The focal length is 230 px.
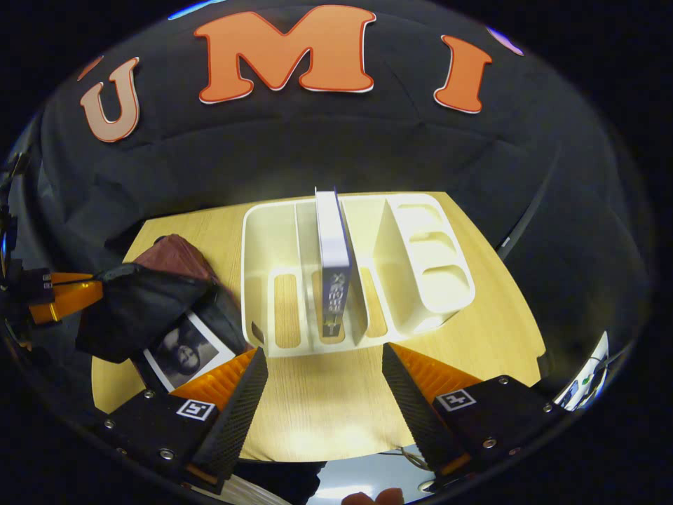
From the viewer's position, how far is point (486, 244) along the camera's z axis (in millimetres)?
585

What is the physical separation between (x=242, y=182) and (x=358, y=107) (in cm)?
37.0

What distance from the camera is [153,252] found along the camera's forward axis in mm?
371

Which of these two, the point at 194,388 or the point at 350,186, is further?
the point at 350,186

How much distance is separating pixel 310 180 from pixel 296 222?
25.8 centimetres

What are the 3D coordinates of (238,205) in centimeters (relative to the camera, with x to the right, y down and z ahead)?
(-29.1, -16.5, 62.2)

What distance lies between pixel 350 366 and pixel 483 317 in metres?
0.329

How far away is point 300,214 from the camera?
0.372 m

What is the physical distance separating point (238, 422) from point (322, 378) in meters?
0.317

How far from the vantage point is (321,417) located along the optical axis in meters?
0.283

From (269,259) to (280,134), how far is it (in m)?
0.322

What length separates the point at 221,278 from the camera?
452mm

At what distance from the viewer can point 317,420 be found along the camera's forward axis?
279 millimetres

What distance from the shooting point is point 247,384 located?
9.0 centimetres

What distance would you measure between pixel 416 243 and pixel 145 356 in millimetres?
551

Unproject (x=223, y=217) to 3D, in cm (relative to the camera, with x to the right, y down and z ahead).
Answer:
(-32.6, -11.8, 59.5)

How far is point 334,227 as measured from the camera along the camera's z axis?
0.241m

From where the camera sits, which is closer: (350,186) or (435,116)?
(435,116)

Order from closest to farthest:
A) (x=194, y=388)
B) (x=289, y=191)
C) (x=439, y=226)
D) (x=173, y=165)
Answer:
(x=194, y=388)
(x=439, y=226)
(x=173, y=165)
(x=289, y=191)

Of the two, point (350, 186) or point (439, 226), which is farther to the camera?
point (350, 186)

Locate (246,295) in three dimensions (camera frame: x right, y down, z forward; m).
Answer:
(-0.126, 0.069, 0.296)

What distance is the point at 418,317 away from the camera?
0.323m

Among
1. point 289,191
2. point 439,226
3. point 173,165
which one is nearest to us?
point 439,226
